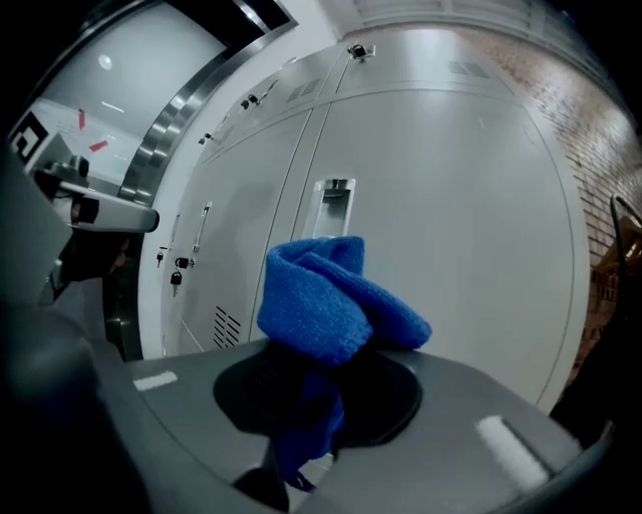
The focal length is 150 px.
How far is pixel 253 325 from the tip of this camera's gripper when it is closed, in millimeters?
89

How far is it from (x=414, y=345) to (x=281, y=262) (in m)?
0.082

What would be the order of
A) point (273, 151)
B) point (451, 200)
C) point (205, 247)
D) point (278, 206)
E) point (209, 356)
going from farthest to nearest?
point (205, 247), point (273, 151), point (278, 206), point (451, 200), point (209, 356)

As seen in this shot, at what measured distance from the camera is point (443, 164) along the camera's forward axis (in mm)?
95

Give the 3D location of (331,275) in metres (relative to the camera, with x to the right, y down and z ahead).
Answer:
(0.005, 0.009, 0.074)

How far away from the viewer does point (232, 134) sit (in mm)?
320

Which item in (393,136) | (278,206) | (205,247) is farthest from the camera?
(205,247)

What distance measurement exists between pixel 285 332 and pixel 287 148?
0.224 meters

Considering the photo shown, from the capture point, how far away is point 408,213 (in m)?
0.104

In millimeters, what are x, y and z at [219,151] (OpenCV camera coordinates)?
(-293, -302, 334)

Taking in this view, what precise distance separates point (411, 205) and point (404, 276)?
5.5cm

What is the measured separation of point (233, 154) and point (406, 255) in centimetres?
38.2

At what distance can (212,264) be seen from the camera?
0.717ft

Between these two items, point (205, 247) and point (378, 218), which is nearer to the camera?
point (378, 218)

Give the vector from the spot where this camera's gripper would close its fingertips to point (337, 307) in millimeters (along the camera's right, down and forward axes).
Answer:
(14, -31, -43)

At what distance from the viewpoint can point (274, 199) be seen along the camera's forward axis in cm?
17.2

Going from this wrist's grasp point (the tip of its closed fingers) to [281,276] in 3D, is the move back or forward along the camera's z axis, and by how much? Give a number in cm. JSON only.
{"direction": "back", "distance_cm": 3.3}

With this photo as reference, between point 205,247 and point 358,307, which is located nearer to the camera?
point 358,307

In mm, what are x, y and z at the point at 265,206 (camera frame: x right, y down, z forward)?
(-70, -63, 178)

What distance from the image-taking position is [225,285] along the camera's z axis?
7.52 inches

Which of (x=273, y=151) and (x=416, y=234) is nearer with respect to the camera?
(x=416, y=234)

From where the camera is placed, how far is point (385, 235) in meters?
0.110

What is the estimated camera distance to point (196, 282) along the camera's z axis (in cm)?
24.4

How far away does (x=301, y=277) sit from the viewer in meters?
0.071

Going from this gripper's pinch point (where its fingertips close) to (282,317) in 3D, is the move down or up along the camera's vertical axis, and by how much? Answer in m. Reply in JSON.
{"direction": "up", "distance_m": 0.024}

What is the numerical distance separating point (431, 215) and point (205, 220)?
36.8 cm

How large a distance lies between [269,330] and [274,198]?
0.153 metres
